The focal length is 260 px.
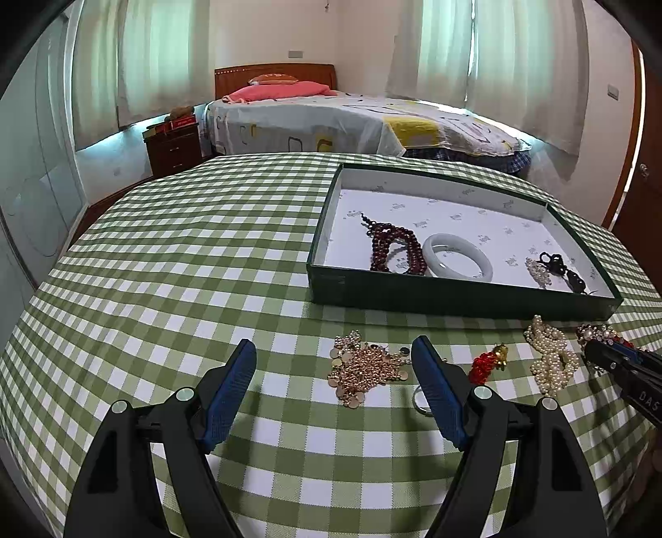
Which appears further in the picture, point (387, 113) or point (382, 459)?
point (387, 113)

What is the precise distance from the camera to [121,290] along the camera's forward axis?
0.177m

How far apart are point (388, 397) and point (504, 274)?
0.550ft

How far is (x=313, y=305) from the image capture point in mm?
176

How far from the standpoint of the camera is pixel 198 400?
6.8 centimetres

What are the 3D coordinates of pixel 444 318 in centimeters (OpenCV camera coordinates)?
(7.9, 3.0, 16.8)

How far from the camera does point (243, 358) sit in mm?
99

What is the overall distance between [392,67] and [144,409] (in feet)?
8.251

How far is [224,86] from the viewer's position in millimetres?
1648

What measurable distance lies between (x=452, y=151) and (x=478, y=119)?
1049 millimetres

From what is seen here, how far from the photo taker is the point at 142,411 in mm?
60

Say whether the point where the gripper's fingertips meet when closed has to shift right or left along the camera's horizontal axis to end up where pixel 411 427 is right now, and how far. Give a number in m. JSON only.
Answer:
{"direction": "right", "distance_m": 0.041}

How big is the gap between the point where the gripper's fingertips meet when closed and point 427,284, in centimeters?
6.7

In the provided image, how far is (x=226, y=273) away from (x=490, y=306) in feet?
0.680

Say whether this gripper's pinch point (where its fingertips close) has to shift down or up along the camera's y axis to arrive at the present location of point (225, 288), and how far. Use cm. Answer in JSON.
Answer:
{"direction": "up", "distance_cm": 2.6}

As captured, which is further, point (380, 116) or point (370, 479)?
point (380, 116)

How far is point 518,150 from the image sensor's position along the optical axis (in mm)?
1093

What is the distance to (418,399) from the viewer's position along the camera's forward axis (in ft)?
0.410

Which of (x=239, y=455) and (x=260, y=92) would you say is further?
(x=260, y=92)

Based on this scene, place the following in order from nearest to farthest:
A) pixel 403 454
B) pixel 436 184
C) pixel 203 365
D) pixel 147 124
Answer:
pixel 403 454
pixel 203 365
pixel 436 184
pixel 147 124

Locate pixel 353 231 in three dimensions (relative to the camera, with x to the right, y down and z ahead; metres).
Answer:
(0.019, -0.044, 0.243)

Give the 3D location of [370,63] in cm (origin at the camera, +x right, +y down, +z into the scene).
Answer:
(35.9, -209.6, 182.3)

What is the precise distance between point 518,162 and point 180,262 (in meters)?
1.690

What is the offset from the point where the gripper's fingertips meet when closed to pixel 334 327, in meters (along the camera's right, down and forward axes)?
(0.001, -0.002, 0.032)

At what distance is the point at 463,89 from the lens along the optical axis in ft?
4.284

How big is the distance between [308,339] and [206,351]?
6.8 centimetres

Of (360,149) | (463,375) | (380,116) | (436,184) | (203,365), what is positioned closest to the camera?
(463,375)
